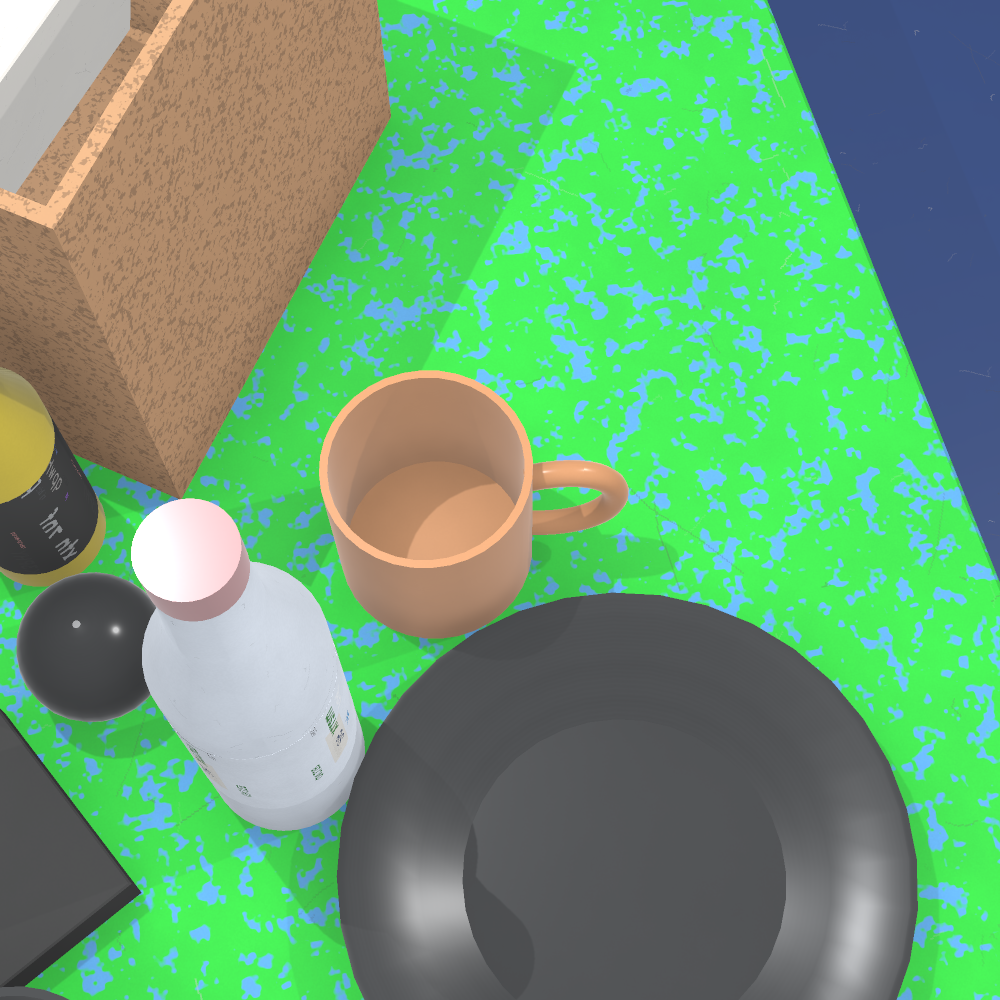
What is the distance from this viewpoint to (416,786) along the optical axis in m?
0.700

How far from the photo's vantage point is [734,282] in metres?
0.793

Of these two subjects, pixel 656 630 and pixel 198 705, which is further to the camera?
pixel 656 630

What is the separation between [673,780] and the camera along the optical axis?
71.0 cm

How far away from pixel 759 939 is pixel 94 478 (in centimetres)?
32.2

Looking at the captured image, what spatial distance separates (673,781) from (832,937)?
0.269 feet

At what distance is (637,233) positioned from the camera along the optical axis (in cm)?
80.2

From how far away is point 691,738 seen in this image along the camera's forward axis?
2.348ft

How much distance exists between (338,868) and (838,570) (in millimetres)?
231

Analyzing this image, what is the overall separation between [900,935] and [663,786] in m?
0.103

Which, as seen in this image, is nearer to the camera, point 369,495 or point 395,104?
point 369,495

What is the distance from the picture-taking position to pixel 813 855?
695 mm

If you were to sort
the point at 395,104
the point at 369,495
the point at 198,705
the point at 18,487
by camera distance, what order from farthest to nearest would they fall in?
the point at 395,104 > the point at 369,495 > the point at 18,487 > the point at 198,705

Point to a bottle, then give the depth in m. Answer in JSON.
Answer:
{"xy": [245, 670], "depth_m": 0.555}

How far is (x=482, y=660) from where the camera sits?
2.337ft

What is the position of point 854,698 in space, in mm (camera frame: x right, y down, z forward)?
(138, 77, 725)

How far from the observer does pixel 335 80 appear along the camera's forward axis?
0.738 meters

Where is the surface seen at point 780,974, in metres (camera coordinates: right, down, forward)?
(0.103, 0.174, 0.680)
